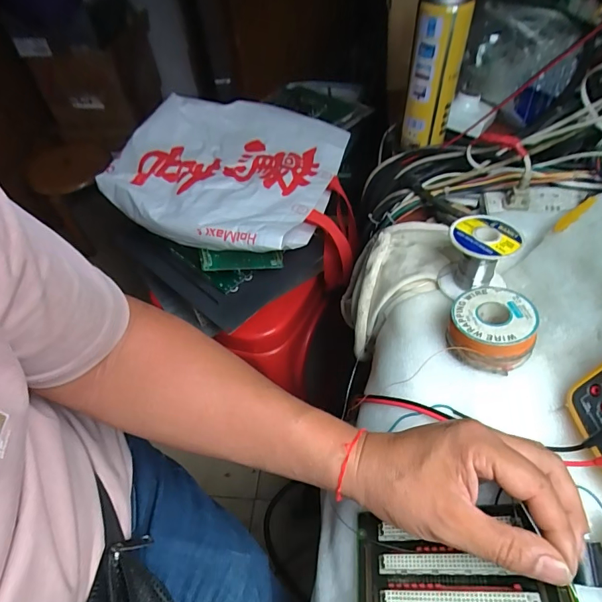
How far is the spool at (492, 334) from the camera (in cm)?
36.7
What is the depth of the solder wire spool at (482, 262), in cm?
41.0
